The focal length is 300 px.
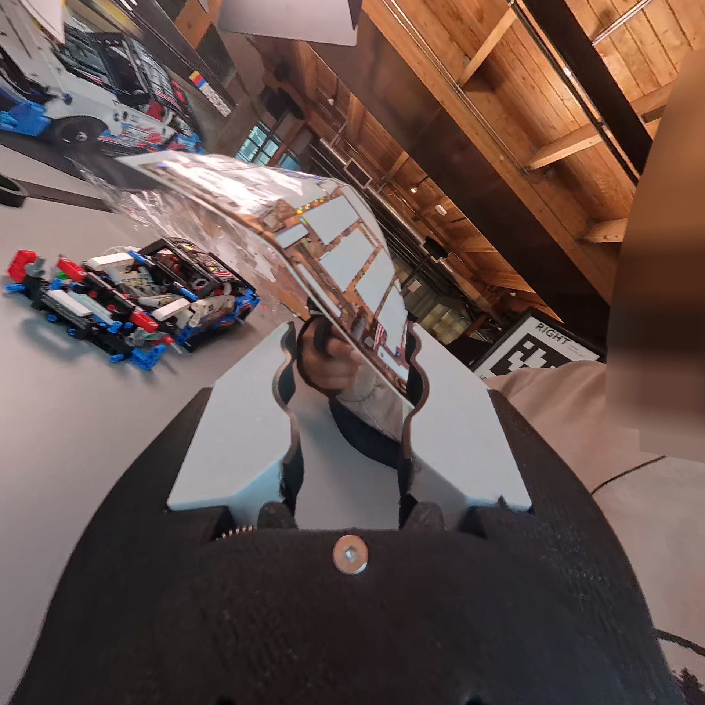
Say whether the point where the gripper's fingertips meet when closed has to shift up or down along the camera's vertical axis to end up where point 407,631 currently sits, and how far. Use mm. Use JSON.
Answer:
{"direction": "down", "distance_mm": 54}

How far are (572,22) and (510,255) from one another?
2.394 m

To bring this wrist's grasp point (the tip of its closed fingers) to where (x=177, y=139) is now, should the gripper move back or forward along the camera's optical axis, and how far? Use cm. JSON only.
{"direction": "forward", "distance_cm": 37.1}

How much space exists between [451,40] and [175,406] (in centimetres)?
473.2

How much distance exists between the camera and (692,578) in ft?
0.644

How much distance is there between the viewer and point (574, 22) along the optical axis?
2.038 m

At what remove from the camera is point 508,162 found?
364.1 centimetres

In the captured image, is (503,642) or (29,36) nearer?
(503,642)

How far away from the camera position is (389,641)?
41 millimetres

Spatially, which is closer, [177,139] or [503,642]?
[503,642]

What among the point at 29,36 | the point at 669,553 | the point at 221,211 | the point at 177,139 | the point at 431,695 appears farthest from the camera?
the point at 177,139

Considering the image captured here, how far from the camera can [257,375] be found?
97 millimetres

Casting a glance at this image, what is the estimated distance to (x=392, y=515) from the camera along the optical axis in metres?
0.332

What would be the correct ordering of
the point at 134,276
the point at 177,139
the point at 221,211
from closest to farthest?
the point at 221,211
the point at 134,276
the point at 177,139

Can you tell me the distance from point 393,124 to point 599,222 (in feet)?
9.774

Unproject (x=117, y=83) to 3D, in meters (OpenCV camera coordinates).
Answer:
(-0.326, -0.373, 0.410)

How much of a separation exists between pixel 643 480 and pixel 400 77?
4.470 meters

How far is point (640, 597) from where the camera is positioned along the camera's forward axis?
4.9 centimetres

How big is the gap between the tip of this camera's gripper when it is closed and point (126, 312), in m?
0.202

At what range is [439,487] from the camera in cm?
6.6

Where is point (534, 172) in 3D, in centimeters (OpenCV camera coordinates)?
(227.1, -225.8, 370.0)

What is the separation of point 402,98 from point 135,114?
13.178 ft

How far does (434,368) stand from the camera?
0.102 meters

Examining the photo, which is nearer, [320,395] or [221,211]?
[221,211]

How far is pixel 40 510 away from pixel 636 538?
0.375 m

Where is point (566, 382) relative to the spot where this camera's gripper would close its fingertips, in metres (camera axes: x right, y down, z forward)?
(0.293, 0.056, 0.253)

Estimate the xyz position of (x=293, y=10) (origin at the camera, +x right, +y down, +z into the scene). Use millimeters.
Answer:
(-89, -518, 447)
